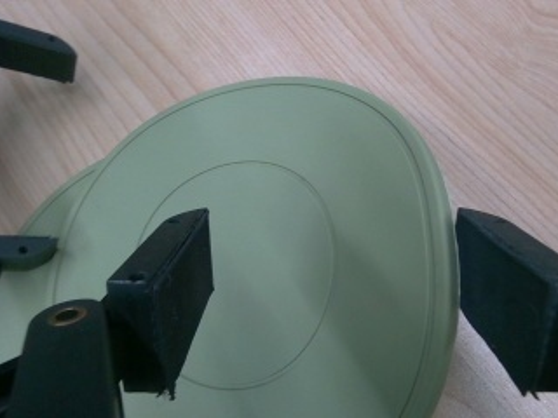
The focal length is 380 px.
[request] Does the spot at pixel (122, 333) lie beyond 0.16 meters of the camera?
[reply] No.
